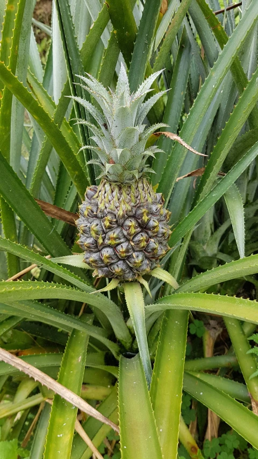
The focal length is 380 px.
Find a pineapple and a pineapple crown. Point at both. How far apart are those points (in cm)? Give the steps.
Pineapple: at (123, 185), depth ≈ 49.0 cm
Pineapple crown: at (121, 127), depth ≈ 46.2 cm
Offset across the image ≈ 6.8 cm
Depth offset = 49.0 − 46.2 = 2.8 cm
Total distance = √(offset across the image² + depth offset²) = √(6.8² + 2.8²) = 7.4 cm
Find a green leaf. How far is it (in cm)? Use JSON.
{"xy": [174, 102], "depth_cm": 61.6}
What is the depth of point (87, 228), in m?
0.51
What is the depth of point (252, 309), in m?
0.38
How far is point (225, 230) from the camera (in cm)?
72.4
